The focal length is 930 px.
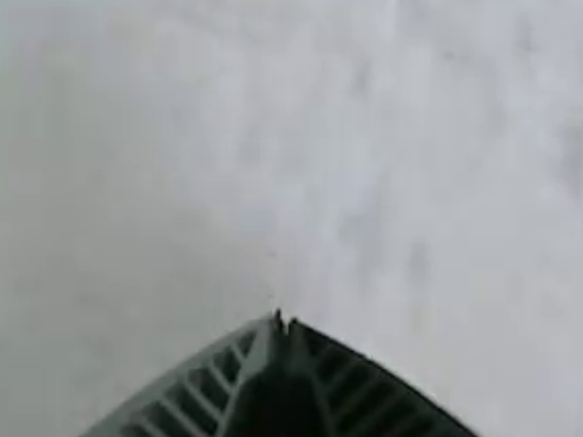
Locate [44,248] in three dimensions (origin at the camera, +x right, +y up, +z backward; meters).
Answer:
(-0.048, -0.006, -0.185)

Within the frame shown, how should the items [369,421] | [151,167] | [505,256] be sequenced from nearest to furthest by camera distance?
[369,421] → [505,256] → [151,167]

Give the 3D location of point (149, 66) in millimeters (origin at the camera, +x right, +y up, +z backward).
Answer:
(-28, 30, -186)

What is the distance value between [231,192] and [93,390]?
44 millimetres

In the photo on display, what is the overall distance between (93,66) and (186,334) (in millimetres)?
58

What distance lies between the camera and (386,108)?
0.17 m

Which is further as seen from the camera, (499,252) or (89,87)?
(89,87)

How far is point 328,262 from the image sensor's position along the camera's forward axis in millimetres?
169

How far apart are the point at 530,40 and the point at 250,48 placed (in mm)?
53

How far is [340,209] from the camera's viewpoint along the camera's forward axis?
17.0cm

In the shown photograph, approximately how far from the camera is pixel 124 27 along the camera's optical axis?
190mm

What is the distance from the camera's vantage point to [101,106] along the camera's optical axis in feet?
0.62

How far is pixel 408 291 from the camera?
164mm

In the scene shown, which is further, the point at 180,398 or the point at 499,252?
the point at 499,252

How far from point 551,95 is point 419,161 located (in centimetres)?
2.6

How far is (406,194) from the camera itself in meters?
0.17

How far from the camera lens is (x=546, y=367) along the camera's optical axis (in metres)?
0.16

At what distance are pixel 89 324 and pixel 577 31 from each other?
105 millimetres

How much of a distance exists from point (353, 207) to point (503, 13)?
0.04m

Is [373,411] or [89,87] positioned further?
[89,87]

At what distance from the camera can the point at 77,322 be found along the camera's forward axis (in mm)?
180

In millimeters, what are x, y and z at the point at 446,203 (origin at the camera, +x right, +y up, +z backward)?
(27, 3, -165)

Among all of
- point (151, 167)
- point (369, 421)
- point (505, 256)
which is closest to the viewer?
point (369, 421)
